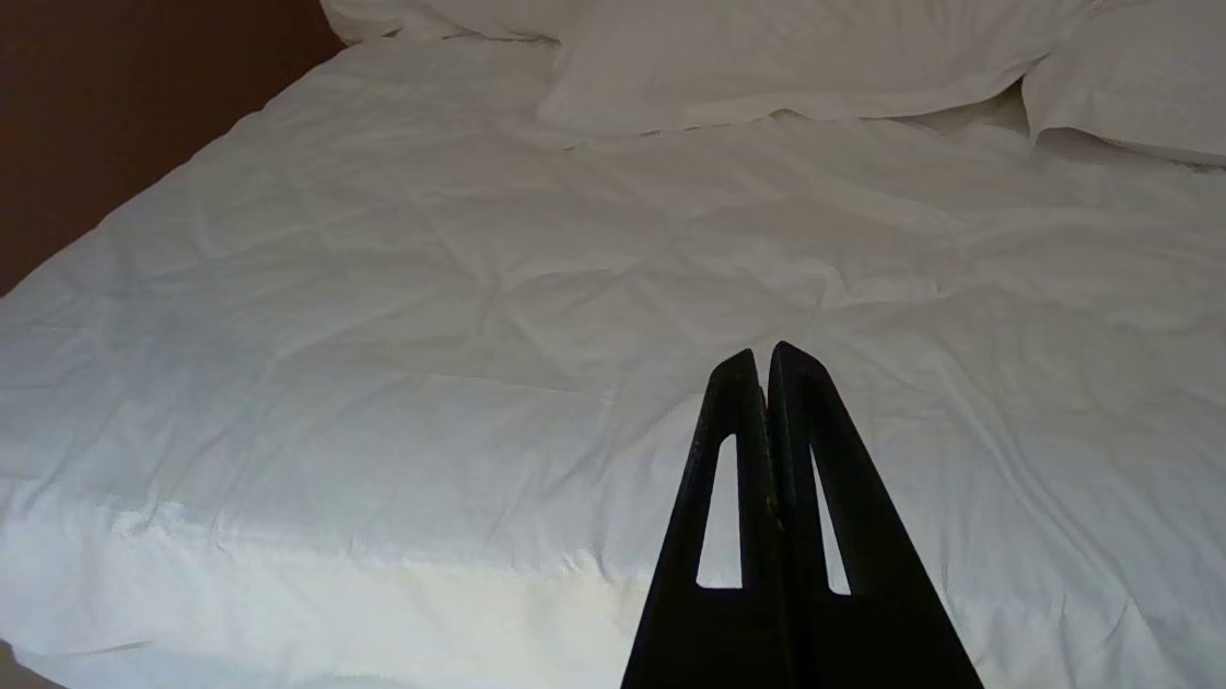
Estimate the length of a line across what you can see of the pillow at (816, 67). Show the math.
Real size ≈ 59.8 cm
Edges: (557, 67), (1028, 67)
Size in the image = 1028 - 557 = 471 px
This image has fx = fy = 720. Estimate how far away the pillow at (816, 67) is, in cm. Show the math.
Depth = focal length × real size / size in the image = 720 × 59.8 / 471 = 91.4 cm
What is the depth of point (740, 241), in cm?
72.9
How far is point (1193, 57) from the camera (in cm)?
77.4
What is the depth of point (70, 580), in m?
0.59
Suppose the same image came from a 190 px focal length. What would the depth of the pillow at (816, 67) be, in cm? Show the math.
Depth = focal length × real size / size in the image = 190 × 59.8 / 471 = 24.1 cm
